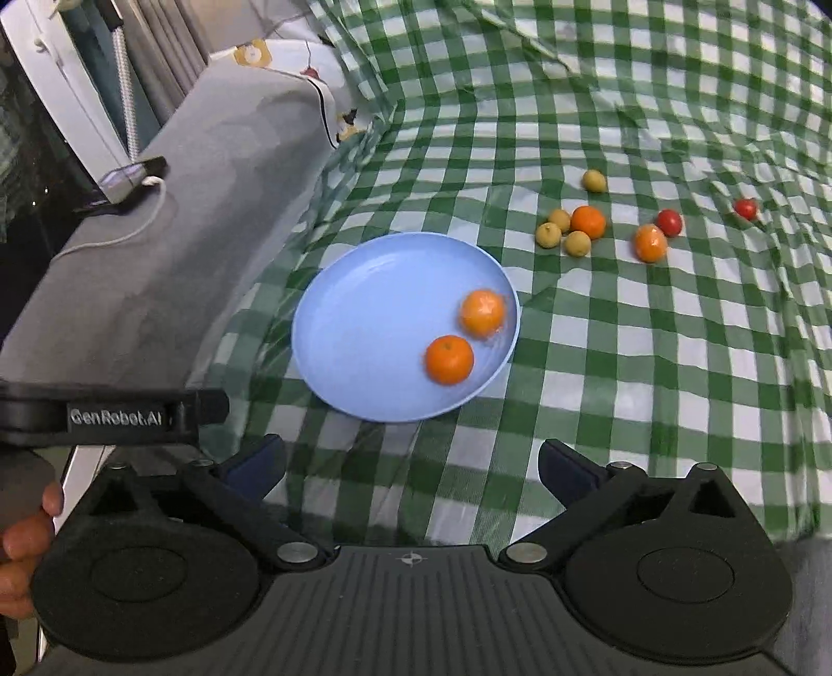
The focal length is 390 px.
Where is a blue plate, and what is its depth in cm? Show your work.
Location: (368, 317)
Edges: (316, 394), (495, 261)
Span in pixels = √((495 - 316)² + (394 - 261)²) = 223 px
Physical span ≈ 19.5 cm
Distance = focal length × physical span / span in pixels = 390 × 19.5 / 223 = 34.1 cm
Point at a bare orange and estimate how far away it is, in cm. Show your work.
Location: (483, 308)
Edges: (471, 335), (493, 292)
Span in pixels = √((493 - 471)² + (335 - 292)²) = 48 px
Physical span ≈ 4.1 cm
Distance = focal length × physical span / span in pixels = 390 × 4.1 / 48 = 33.3 cm
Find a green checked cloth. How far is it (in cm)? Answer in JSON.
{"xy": [697, 355], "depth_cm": 27.8}
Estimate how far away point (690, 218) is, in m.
0.353
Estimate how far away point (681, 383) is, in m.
0.270
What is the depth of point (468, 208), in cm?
40.3
